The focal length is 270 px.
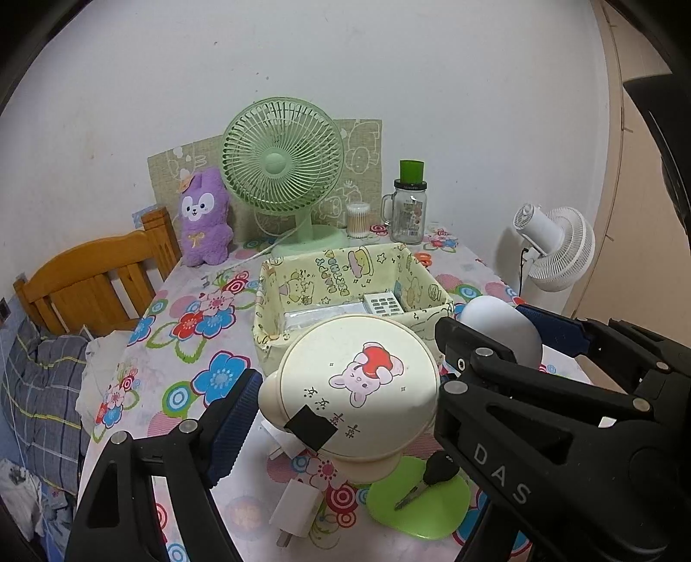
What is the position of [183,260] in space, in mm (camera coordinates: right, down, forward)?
(-427, -109, 588)

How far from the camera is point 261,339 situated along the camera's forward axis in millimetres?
220

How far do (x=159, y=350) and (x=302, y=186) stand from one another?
35.5 centimetres

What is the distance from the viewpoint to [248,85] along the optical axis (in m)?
0.42

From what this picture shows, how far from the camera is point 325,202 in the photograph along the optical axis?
64.0cm

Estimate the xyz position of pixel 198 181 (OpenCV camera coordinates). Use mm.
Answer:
(-348, -282, 503)

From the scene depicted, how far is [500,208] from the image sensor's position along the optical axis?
0.73 metres

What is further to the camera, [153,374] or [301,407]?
[153,374]

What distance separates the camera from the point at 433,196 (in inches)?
26.61

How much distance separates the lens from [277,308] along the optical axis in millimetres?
338

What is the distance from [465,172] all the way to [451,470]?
0.73 metres

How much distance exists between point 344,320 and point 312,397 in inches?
1.65

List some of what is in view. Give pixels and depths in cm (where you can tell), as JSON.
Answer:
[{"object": "wooden chair", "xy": [86, 285]}, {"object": "white plug", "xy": [297, 506], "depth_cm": 15.7}, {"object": "round cream container", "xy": [367, 367], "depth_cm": 11.6}, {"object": "green fan", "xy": [281, 173], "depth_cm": 38.0}]

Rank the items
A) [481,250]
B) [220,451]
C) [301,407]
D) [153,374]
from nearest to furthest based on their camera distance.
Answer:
1. [220,451]
2. [301,407]
3. [153,374]
4. [481,250]

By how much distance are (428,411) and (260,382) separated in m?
0.07

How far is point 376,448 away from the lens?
0.311 ft

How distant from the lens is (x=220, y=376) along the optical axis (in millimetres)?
306

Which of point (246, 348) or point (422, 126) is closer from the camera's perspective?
point (246, 348)
